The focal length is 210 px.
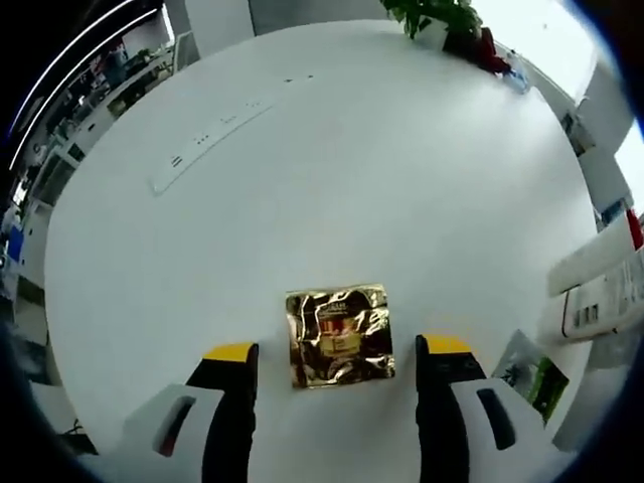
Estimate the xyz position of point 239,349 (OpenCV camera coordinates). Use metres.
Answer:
(-0.042, 0.053, 0.088)

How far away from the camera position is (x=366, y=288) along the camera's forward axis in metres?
0.13

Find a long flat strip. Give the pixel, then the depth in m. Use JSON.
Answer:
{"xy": [211, 131], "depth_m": 0.210}

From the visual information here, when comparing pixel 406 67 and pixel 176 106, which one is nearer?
pixel 176 106

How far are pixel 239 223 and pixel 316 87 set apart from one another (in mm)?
226

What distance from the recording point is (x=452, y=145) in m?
0.19

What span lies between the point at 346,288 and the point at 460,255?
9.2 cm

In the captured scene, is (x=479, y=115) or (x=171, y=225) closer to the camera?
(x=171, y=225)

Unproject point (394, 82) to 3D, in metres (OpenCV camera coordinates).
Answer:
(0.108, -0.250, 0.253)

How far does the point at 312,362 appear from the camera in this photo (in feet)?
0.37

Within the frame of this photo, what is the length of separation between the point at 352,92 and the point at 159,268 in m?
0.30

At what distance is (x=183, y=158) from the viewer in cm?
19.3

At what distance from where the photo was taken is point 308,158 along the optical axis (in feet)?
0.59

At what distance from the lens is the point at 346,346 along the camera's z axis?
0.12 metres

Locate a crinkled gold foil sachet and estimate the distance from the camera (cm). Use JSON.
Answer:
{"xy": [340, 336], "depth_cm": 12.0}

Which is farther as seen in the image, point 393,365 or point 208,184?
point 208,184

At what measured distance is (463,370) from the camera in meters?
0.06

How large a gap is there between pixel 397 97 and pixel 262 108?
7.11 inches

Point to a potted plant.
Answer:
[442,15]

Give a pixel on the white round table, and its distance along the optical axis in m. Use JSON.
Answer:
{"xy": [332, 171], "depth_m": 0.172}

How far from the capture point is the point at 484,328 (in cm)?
11.5
